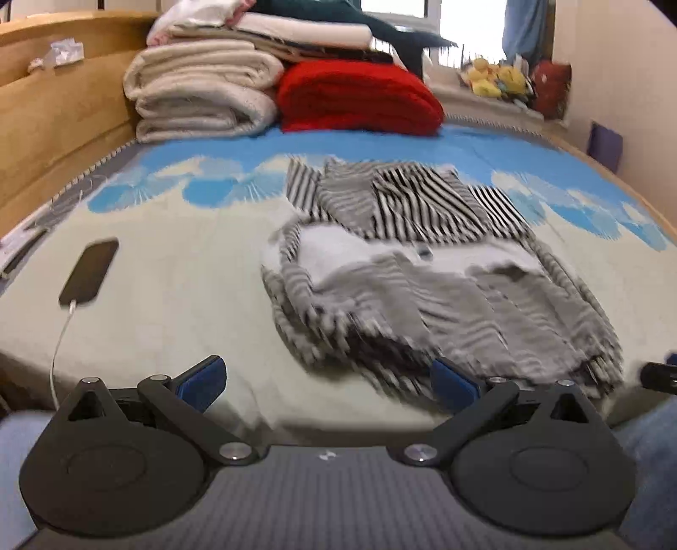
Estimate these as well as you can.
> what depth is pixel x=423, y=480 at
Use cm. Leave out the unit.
5.0
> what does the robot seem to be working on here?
probably folding or handling clothes
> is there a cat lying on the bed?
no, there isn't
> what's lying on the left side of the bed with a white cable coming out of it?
a black phone
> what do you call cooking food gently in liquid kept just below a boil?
simmering
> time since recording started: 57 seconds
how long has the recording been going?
57 seconds
